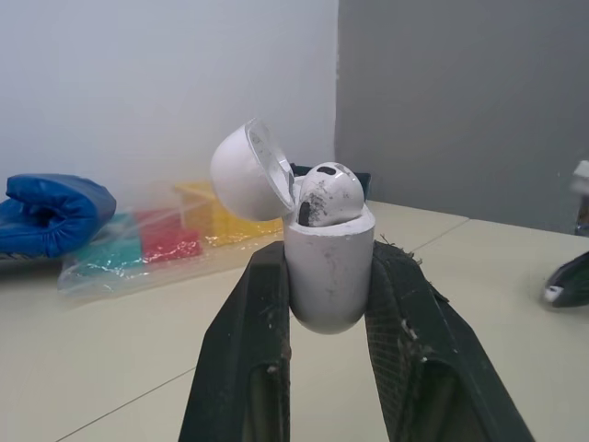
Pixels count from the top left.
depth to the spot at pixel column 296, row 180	81 mm
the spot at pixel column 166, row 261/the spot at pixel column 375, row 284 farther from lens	the spot at pixel column 166, row 261
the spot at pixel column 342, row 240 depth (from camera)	72 mm
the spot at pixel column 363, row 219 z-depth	77 mm
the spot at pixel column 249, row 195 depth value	73 mm
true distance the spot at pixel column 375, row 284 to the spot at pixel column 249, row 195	33 mm
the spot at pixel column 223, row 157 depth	73 mm
